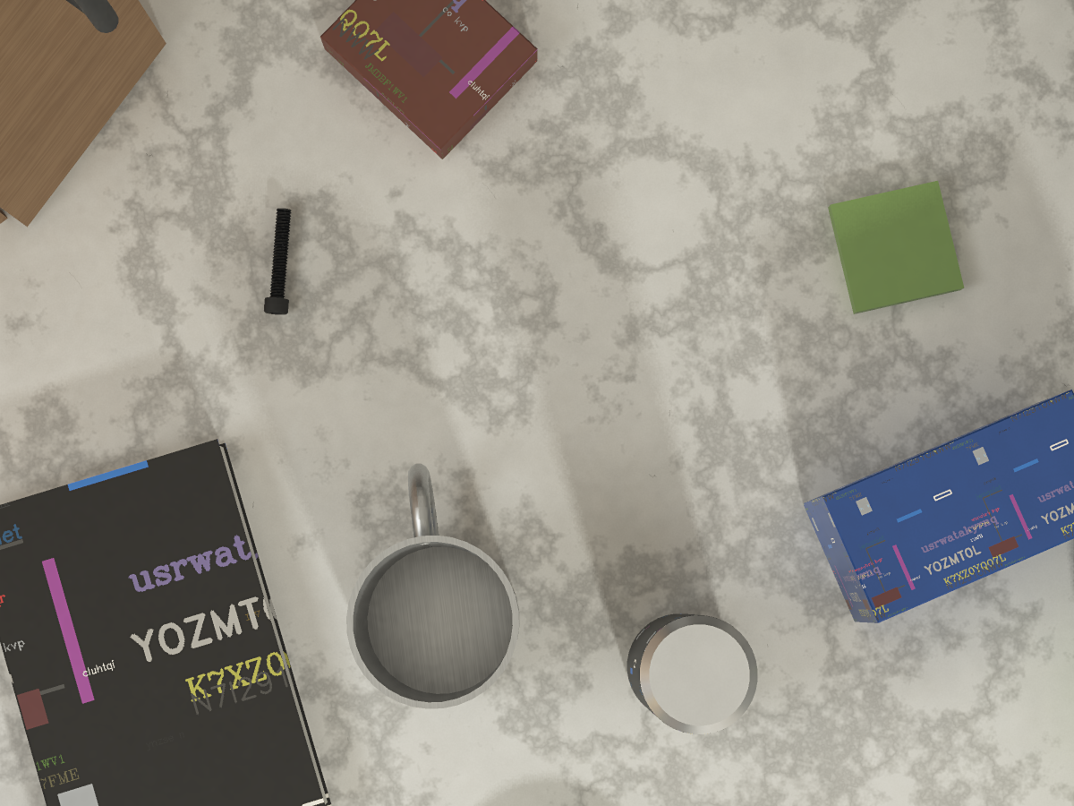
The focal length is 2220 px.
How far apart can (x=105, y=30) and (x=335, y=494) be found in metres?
0.290

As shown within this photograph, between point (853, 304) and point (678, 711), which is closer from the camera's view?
point (678, 711)

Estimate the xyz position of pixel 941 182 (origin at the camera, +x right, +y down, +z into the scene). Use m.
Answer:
(0.209, -0.114, 1.147)

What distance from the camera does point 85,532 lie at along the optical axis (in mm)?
1100

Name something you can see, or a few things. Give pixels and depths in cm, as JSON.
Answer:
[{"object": "tile", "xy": [896, 247], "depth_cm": 113.5}]

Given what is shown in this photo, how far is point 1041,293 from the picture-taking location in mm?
1142

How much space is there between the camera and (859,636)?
3.693 feet

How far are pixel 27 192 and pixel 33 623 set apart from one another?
0.700 ft

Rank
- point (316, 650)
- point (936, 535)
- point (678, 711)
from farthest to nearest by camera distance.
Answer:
point (316, 650) > point (936, 535) > point (678, 711)

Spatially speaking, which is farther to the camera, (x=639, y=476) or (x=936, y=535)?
(x=639, y=476)

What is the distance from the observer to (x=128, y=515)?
1101mm

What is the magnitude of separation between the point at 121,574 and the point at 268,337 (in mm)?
142

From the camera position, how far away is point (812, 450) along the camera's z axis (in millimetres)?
1134

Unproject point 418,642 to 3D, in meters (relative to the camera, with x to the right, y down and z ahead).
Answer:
(-0.060, 0.121, 1.120)

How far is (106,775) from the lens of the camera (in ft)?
3.573

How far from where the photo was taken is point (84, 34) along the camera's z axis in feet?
3.377

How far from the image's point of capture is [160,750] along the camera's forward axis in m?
1.090

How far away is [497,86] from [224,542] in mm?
267
